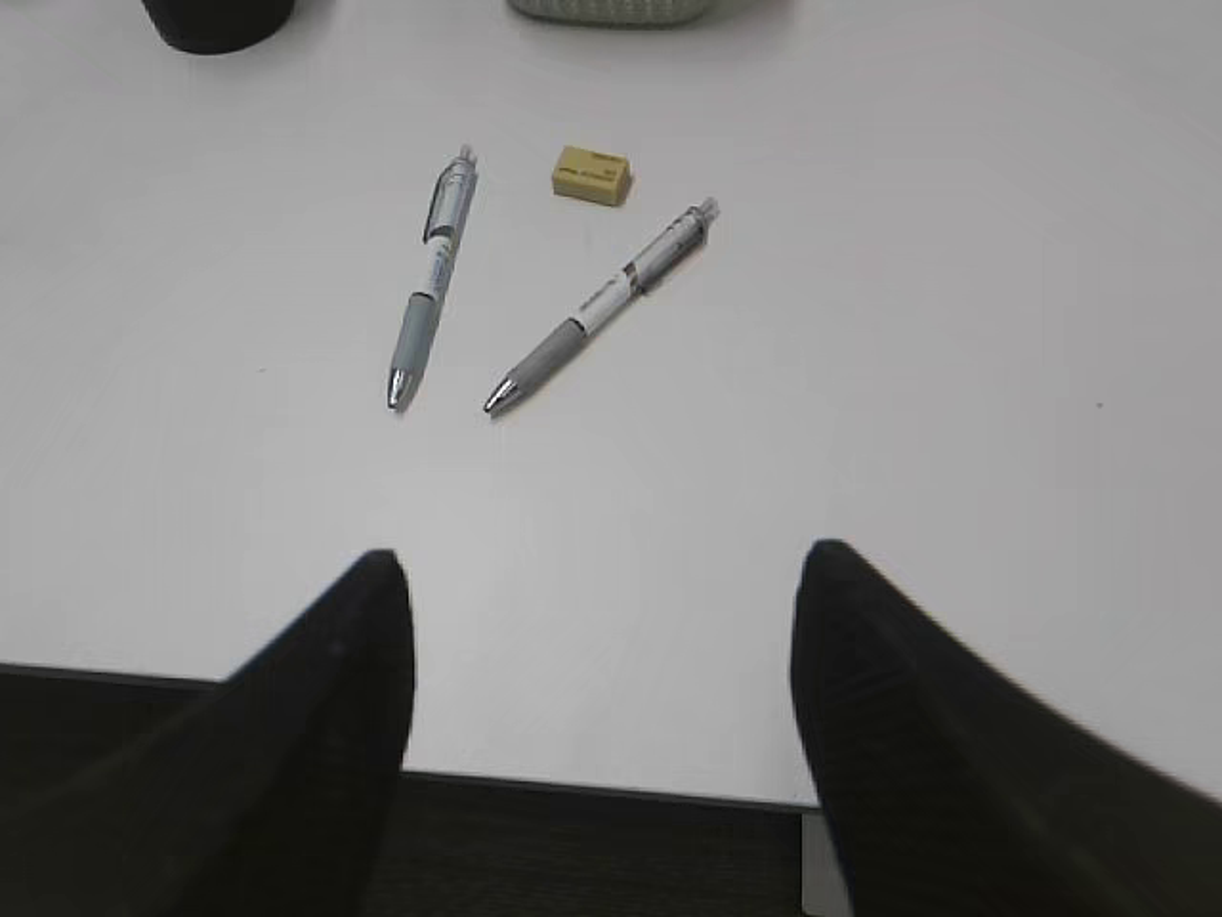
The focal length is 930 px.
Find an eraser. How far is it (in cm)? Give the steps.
Pixel: (587, 176)
Opposite edges: (555, 168), (628, 184)
Size in pixels = √((628 - 555)² + (184 - 168)²) = 75 px
Actual size ≈ 3.5 cm
Depth = focal length × actual size / size in pixels = 930 × 3.5 / 75 = 43.4 cm
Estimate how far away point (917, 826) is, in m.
0.08
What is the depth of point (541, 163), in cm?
45.2
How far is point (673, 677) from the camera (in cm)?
32.4
